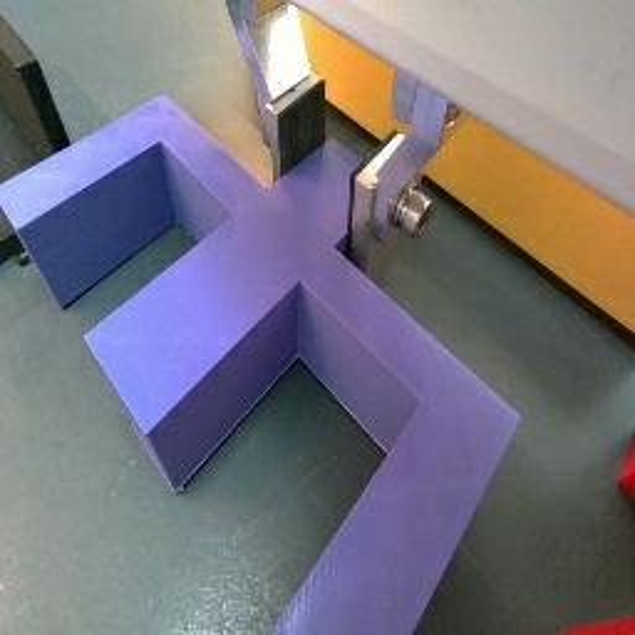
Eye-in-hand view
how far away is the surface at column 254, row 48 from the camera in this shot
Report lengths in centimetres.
Around 12.9 cm
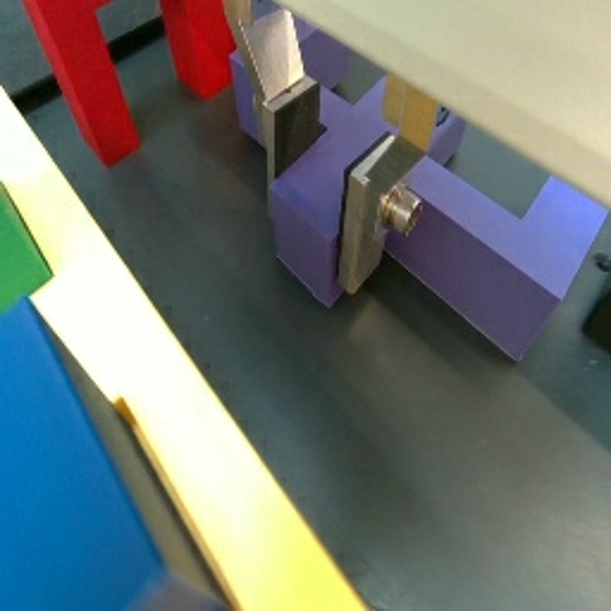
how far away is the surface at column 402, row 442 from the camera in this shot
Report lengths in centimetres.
Around 12.4 cm
